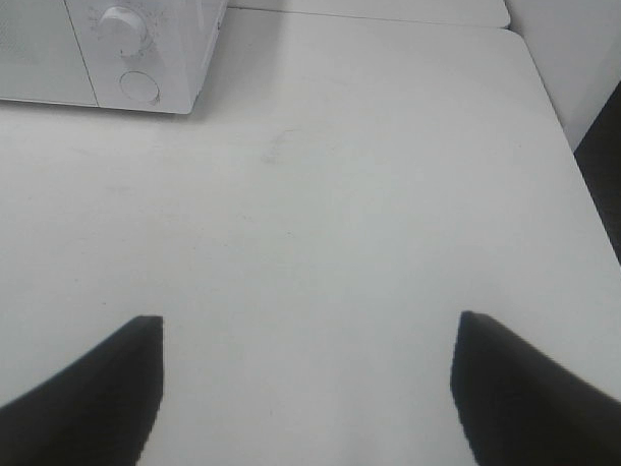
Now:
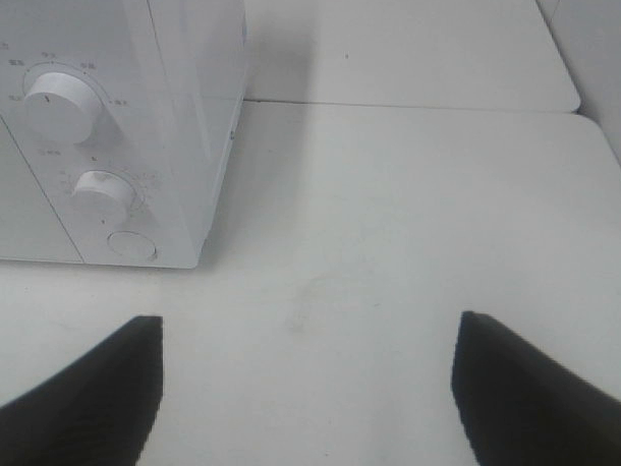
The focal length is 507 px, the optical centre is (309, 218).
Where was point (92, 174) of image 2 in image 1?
[114, 9]
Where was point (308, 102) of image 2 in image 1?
[283, 11]
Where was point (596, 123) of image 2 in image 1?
[520, 37]
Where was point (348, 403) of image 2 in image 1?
[309, 205]
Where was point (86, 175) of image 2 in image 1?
[109, 10]
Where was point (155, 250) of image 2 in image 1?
[158, 93]
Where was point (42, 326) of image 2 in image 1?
[64, 151]
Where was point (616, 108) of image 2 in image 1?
[534, 21]
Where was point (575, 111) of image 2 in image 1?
[506, 27]
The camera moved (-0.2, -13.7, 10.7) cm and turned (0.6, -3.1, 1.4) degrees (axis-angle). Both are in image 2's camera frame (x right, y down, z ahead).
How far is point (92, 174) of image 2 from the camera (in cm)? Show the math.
Same point in image 1: (114, 9)
Lens distortion: small
Corrected for the turn = (114, 9) rotated by (-0.6, 3.1, -1.4) degrees = (141, 23)
Parallax in y = 23 − 174 = -151 px
Pixels from centre = 23 − 218 = -195 px
Depth = (focal length × move down − pixels from centre × move ahead) / parallax = (507 × (-13.7) − (-195) × 10.7) / (-151) = (-6945.9 − (-2086.5)) / (-151) = -4859.4 / (-151) = 32.2 cm
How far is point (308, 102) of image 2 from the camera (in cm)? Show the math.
Same point in image 1: (283, 11)
Lens distortion: small
Corrected for the turn = (283, 11) rotated by (-0.6, 3.1, -1.4) degrees = (306, 18)
Parallax in y = 18 − 102 = -84 px
Pixels from centre = 18 − 218 = -200 px
Depth = (focal length × move down − pixels from centre × move ahead) / parallax = (507 × (-13.7) − (-200) × 10.7) / (-84) = (-6945.9 − (-2140)) / (-84) = -4805.9 / (-84) = 57.2 cm
